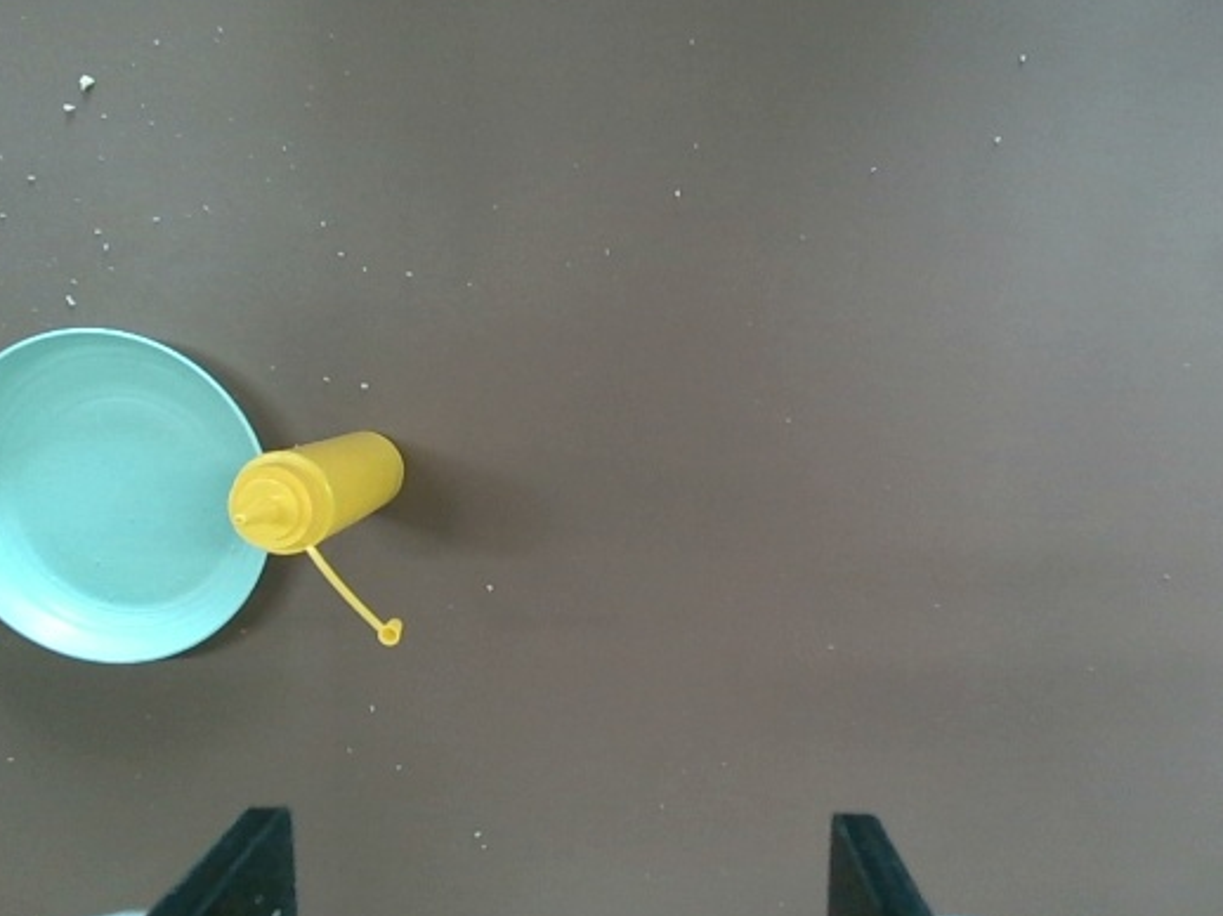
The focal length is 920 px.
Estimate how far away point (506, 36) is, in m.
0.512
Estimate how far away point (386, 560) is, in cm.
56.1
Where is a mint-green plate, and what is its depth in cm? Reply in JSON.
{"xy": [93, 449], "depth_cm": 54.5}
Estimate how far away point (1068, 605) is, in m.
0.569
